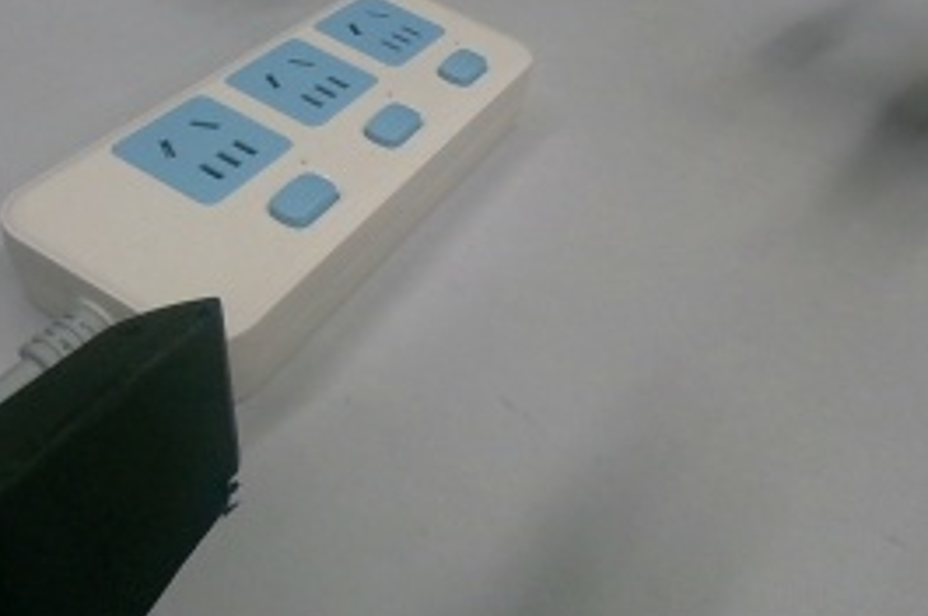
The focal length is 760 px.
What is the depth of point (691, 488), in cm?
20.1
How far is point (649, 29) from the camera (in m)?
0.363
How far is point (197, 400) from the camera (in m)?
0.078
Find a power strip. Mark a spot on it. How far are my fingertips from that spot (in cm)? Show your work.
Where the fingertips would meet: pixel (597, 323), depth: about 11.4 cm
Power strip: pixel (246, 197), depth: about 19.6 cm
Forward = object depth - fingertip depth = 19.6 - 11.4 = 8.2 cm
Right of the fingertips: about -8.4 cm
Down from the fingertips: about -2.7 cm
Total distance = sqrt(forward^2 + right^2 + down^2) = sqrt(8.2^2 + (-8.4)^2 + (-2.7)^2) = 12.0 cm
